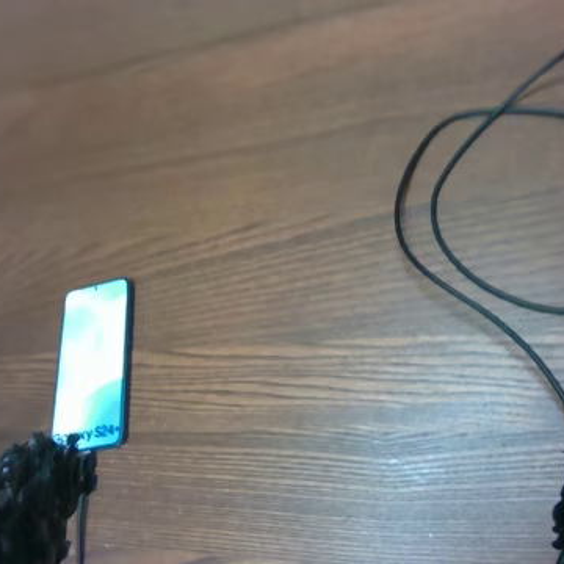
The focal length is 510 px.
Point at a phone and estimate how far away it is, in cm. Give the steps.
Location: (94, 359)
Opposite edges: (88, 449), (97, 285)
Span in pixels = sqrt((97 - 88)**2 + (449 - 285)**2) = 164 px
True span ~ 15.5 cm
Depth = focal length * true span / span in pixels = 510 * 15.5 / 164 = 48.2 cm
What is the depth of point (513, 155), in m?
0.438
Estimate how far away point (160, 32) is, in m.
0.593
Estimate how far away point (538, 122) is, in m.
0.443
